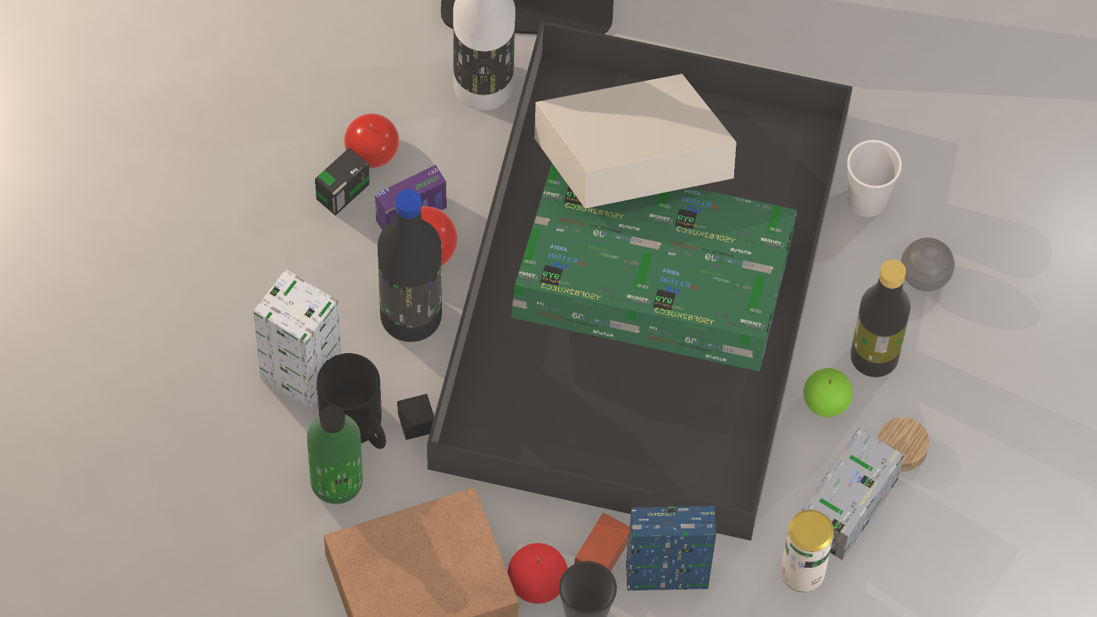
* **the box seen at 296,336 z distance from camera:** 15.4 ft
* **the bottle seen at 881,322 range from camera:** 15.6 ft
* **distance camera to the point at 570,236:** 15.9 ft
